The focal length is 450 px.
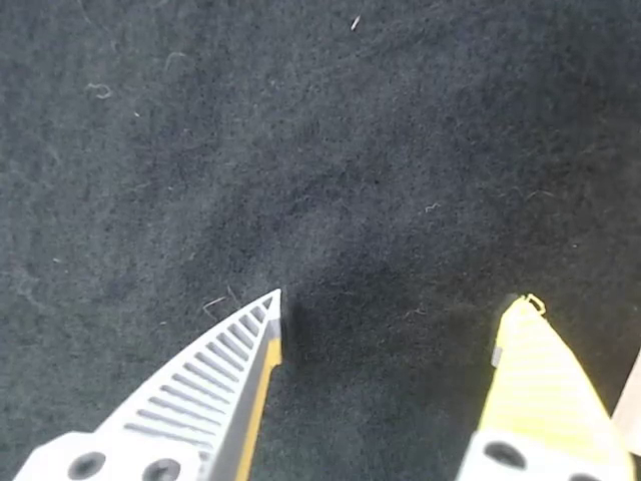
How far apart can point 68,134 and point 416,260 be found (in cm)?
9.9

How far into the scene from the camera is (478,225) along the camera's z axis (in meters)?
0.125

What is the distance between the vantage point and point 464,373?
0.129m

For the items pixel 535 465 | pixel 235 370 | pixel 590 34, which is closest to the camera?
pixel 535 465

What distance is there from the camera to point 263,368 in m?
0.105

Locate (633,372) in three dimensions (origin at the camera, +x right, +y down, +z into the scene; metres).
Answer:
(0.092, 0.039, 0.128)

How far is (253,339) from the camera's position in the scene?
0.345 feet

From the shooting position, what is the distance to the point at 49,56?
11.9cm

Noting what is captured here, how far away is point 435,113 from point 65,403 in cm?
13.1

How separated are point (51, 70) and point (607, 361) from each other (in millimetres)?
171

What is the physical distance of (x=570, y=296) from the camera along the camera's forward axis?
127mm

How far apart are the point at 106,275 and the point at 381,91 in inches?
3.51

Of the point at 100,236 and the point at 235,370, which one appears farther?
the point at 100,236

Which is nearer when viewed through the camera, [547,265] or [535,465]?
[535,465]

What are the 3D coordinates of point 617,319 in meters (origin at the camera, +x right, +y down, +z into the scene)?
(0.086, 0.023, 0.127)

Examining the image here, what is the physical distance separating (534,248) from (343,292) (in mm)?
54

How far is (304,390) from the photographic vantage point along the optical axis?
0.130 metres

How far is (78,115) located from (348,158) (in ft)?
0.236

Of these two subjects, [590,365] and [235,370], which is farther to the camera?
[590,365]

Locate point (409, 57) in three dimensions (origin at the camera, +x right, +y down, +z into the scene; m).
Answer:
(0.026, -0.046, 0.120)

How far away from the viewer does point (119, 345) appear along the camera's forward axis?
0.128 m

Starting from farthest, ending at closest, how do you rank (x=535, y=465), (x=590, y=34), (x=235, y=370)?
(x=590, y=34), (x=235, y=370), (x=535, y=465)

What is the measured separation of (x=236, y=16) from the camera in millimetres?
118
